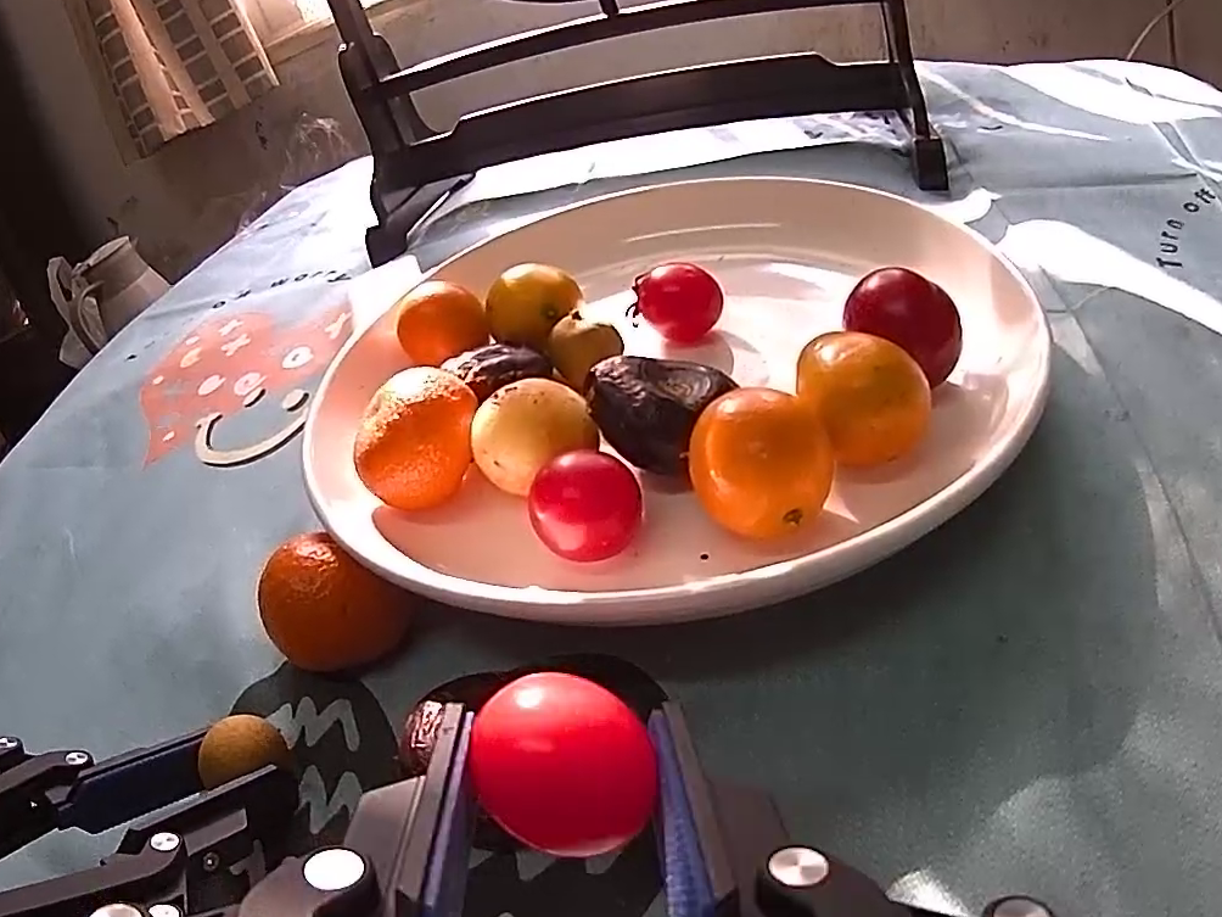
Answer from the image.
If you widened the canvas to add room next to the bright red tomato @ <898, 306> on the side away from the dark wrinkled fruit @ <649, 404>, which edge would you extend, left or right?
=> right
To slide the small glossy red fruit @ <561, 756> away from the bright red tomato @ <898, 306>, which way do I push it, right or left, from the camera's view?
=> left
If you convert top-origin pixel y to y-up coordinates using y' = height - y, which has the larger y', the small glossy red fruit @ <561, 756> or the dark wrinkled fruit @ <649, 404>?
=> the dark wrinkled fruit
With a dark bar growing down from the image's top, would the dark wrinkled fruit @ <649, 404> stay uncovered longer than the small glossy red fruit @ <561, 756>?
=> no
